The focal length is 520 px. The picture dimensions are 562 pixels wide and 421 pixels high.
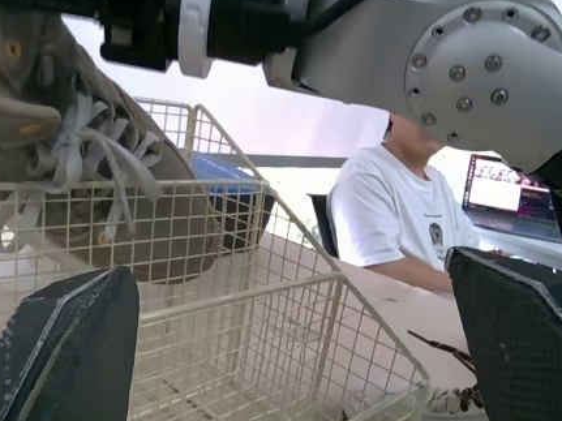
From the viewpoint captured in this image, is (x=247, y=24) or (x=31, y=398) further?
(x=247, y=24)

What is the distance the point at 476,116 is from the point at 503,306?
5.29 inches

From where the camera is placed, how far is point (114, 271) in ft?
0.288

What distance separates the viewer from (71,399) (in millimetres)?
60

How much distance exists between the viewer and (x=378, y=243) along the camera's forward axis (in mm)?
1004

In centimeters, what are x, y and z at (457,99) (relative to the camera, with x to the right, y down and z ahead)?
(6.5, -4.1, 19.8)

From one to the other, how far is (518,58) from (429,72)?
29 mm

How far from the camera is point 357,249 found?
39.52 inches

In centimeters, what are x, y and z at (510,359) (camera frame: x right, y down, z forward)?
(3.5, 2.3, 7.9)

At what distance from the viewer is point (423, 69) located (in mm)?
196

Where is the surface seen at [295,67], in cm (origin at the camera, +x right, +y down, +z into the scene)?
(0.5, -5.7, 20.8)

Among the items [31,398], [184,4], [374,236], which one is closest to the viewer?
[31,398]

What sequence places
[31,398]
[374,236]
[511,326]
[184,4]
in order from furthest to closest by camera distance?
[374,236] > [184,4] > [511,326] > [31,398]

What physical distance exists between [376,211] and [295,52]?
83.1cm

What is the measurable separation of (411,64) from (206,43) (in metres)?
0.077

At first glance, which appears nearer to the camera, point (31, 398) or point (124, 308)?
point (31, 398)

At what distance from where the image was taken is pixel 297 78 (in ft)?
0.691

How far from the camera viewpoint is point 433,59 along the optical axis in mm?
193

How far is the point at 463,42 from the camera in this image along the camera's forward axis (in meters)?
0.188

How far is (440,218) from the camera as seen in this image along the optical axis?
1.052 meters
